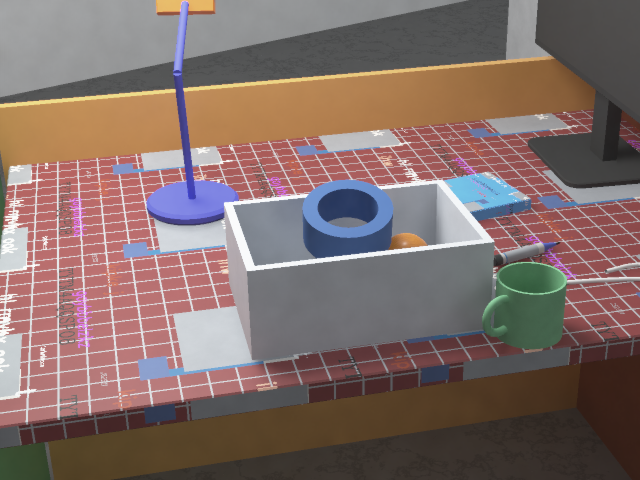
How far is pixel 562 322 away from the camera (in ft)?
4.214

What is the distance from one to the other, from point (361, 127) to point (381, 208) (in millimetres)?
669

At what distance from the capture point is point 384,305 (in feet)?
4.174

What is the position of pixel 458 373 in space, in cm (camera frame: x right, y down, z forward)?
(16.5, 15.9, 126.1)

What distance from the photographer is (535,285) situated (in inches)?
52.14

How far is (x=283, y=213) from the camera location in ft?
4.600

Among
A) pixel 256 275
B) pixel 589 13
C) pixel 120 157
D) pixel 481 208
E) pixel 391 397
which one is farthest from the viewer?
pixel 391 397

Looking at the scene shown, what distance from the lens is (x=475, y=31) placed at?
526.0 centimetres

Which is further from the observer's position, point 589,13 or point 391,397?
point 391,397

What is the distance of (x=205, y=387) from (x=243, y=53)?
12.886ft

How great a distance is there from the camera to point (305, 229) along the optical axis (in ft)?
4.310

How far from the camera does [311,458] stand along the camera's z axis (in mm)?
2222

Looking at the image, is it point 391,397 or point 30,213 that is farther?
point 391,397

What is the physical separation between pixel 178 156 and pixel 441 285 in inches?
29.28

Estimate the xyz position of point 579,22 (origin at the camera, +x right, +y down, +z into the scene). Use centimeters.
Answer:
(44.2, -37.0, 180.2)

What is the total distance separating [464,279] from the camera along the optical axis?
1.281 metres

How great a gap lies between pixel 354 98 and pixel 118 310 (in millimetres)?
733
